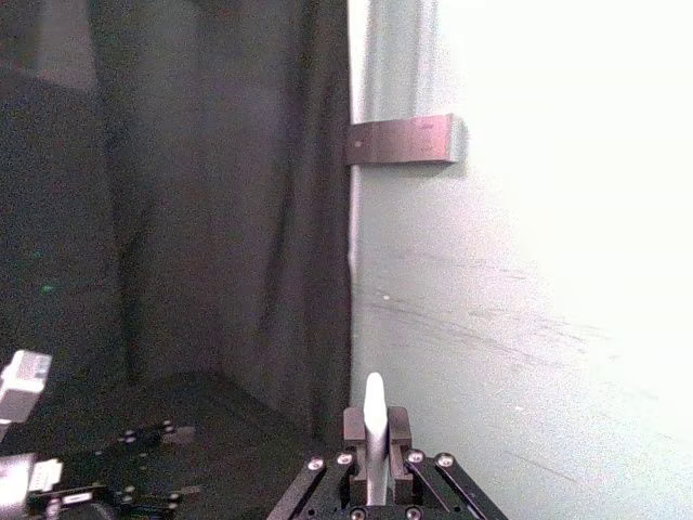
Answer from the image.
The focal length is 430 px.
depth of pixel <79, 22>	71.0 cm
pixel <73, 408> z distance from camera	77.9 cm
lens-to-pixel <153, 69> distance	78.5 cm
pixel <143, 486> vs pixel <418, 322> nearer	pixel <143, 486>
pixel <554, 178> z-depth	69.1 cm
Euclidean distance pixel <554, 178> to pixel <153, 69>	73.8 cm
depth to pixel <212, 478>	60.2 cm
